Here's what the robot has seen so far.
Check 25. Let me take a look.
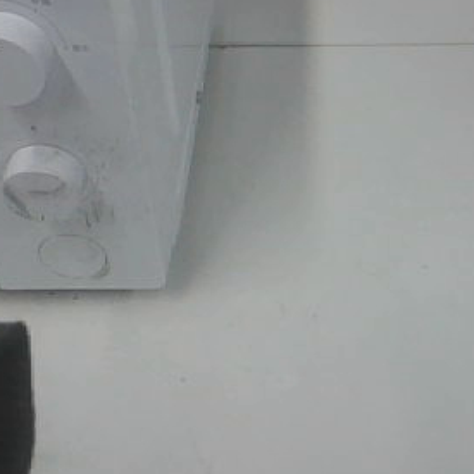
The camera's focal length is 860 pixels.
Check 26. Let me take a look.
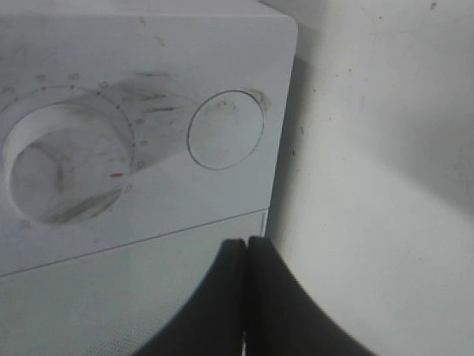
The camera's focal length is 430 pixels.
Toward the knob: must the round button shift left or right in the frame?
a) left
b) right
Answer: a
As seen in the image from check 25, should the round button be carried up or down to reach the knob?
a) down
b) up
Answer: b
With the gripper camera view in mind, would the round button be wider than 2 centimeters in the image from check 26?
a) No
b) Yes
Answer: b
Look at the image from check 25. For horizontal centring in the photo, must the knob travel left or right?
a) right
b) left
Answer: a
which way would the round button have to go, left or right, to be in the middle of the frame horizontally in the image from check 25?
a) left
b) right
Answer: b
